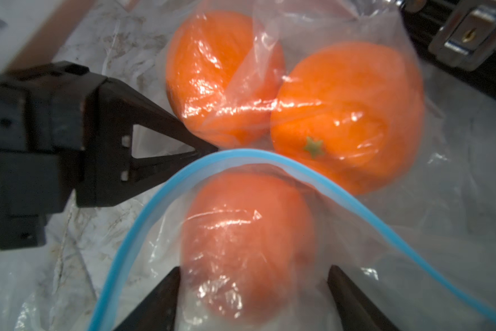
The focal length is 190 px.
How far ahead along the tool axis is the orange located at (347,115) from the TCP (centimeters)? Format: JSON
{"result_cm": 2.9}
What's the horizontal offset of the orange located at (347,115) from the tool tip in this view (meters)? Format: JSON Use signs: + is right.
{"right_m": 0.043}
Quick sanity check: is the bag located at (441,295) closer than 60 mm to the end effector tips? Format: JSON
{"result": false}
